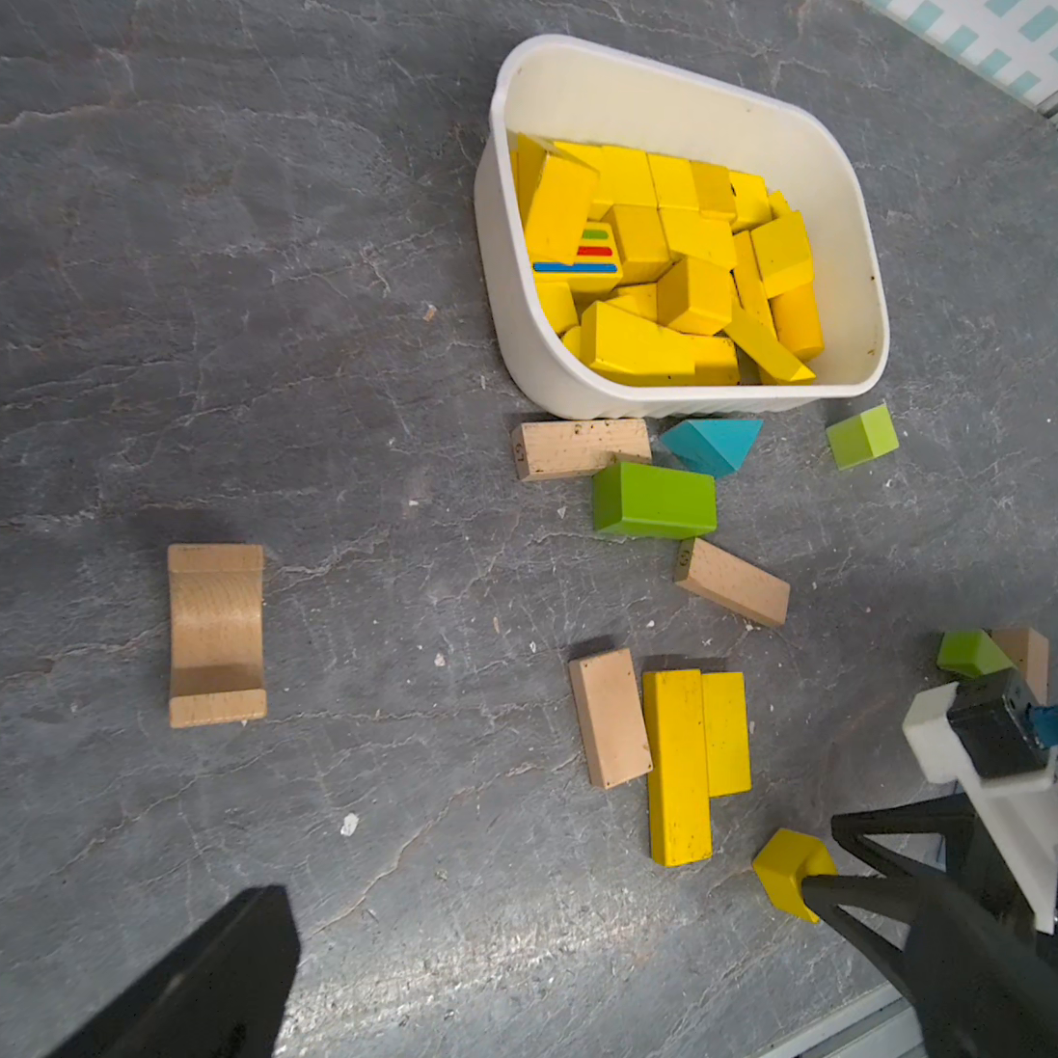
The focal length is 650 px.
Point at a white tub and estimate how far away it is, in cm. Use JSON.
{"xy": [578, 90], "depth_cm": 32.0}
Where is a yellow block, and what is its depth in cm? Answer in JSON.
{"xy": [674, 689], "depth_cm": 33.4}
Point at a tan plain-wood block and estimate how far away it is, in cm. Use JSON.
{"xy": [713, 572], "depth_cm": 35.8}
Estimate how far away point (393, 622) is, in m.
0.28
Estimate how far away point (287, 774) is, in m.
0.26
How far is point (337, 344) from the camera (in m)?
0.29
